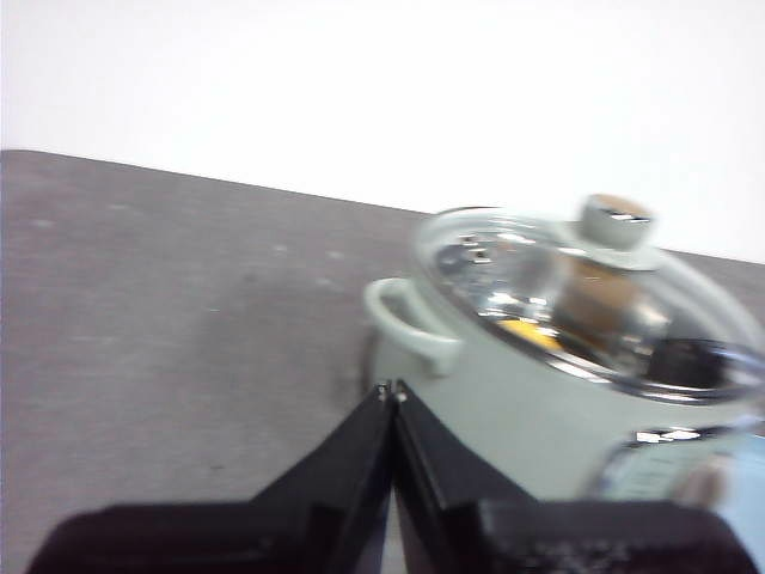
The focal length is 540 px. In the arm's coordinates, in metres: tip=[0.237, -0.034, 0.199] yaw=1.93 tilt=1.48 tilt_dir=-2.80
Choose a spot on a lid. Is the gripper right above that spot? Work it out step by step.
Lid: pixel (671, 335)
Where the gripper would land: below the picture
Error right in the picture ≈ 0.240 m
Error up in the picture ≈ 0.254 m
Picture right, in the arm's axes = (cos(yaw), sin(yaw)) = (cos(1.93), sin(1.93)) = (-0.352, 0.936)
Picture up, in the arm's axes = (-sin(yaw), cos(yaw)) = (-0.936, -0.352)
Move = error right * picture right + error up * picture up = 0.240 * (-0.352, 0.936) + 0.254 * (-0.936, -0.352) = (-0.322, 0.135) m
Goal = tip + move = (0.237, -0.034) + (-0.322, 0.135) = (-0.085, 0.101) m
Distance to move = sqrt((-0.322)^2 + 0.135^2) = 0.349 m
Lined up (within 0.02 m)? 0.349 >= 0.02, so no
